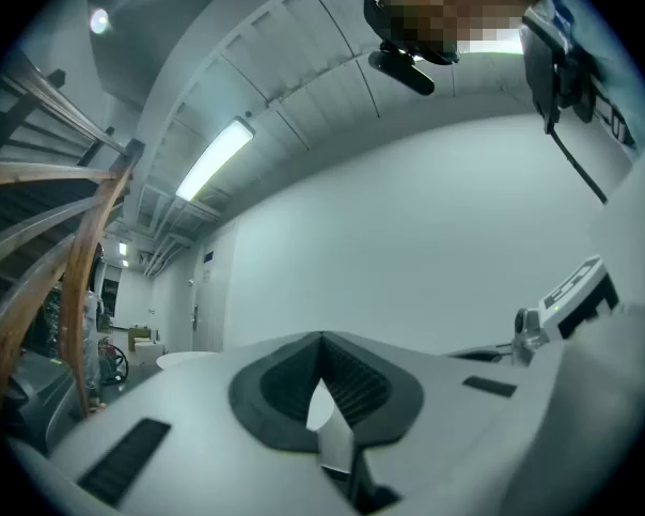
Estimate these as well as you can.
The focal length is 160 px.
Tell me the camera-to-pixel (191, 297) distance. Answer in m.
Seen from the camera, pixel (191, 297) lies at a depth of 1.8 m.
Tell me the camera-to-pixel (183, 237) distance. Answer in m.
Seen from the camera, pixel (183, 237) lies at a depth of 2.1 m.
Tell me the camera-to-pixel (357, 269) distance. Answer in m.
Seen from the camera, pixel (357, 269) lies at a depth of 0.8 m.
